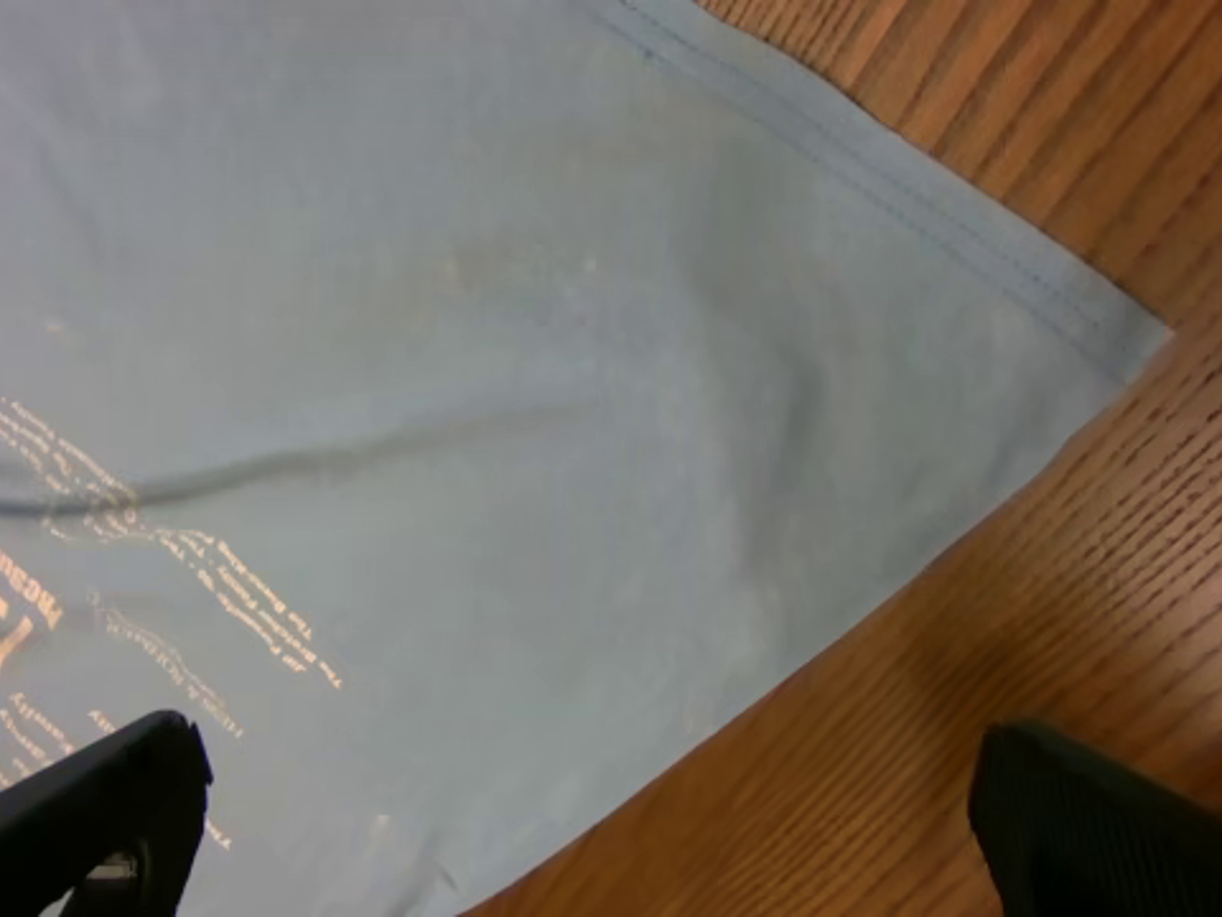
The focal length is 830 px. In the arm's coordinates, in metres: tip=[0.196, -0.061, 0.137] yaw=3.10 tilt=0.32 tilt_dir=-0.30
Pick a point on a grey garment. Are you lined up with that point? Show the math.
Grey garment: pixel (609, 357)
Going straight down, the gripper lands at: (755, 407)
Gap right in the picture ≈ -0.041 m
Gap up in the picture ≈ 0.010 m
Picture right, in the arm's axes = (cos(yaw), sin(yaw)) = (cos(3.10), sin(3.10)) = (-0.999, 0.042)
Picture up, in the arm's axes = (-sin(yaw), cos(yaw)) = (-0.042, -0.999)
Move = gap right × picture right + gap up × picture up = -0.041 × (-0.999, 0.042) + 0.010 × (-0.042, -0.999) = (0.041, -0.012) m
Goal = tip + move = (0.196, -0.061) + (0.041, -0.012) = (0.237, -0.073) m
Length of the move = √(0.041² + (-0.012)²) = 0.043 m
Lined up (within 0.02 m)? 0.043 ≥ 0.02, so no
